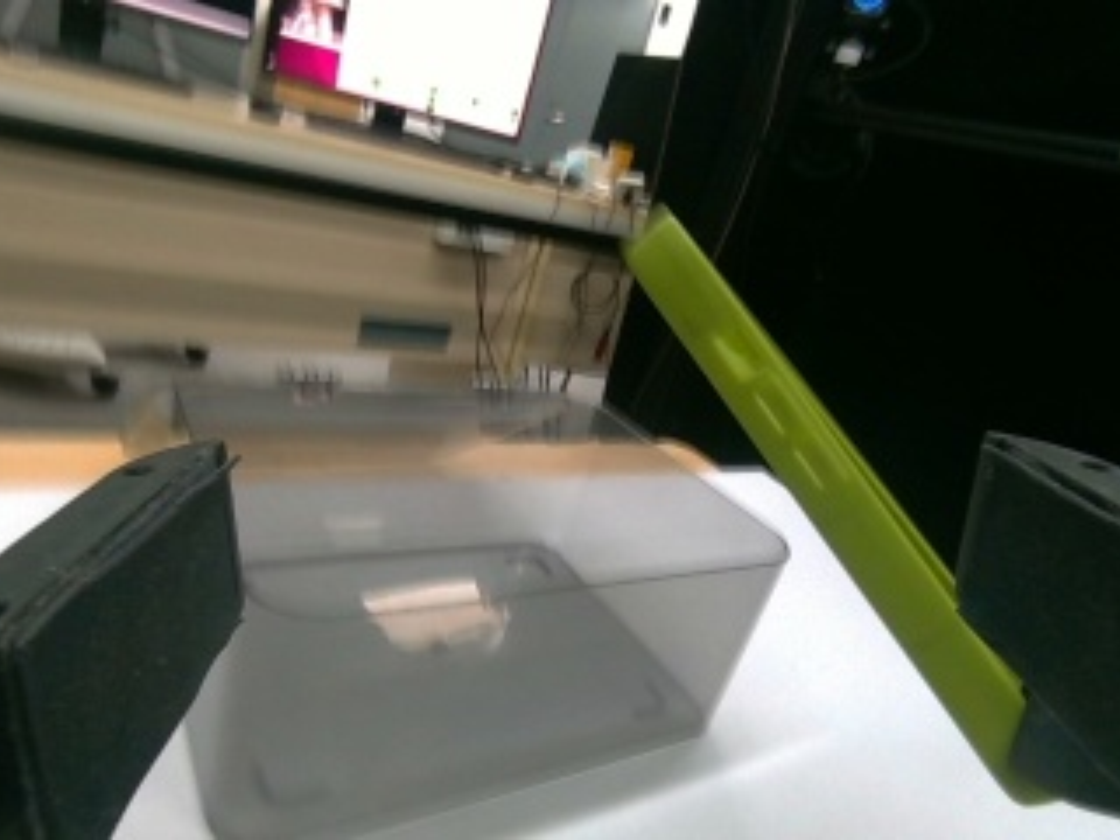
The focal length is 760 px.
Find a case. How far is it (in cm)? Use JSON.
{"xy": [806, 460], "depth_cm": 15.5}
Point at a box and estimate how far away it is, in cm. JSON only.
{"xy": [477, 614], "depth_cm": 23.8}
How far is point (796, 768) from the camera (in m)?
0.345
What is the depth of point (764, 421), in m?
0.159
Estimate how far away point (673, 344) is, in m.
1.535
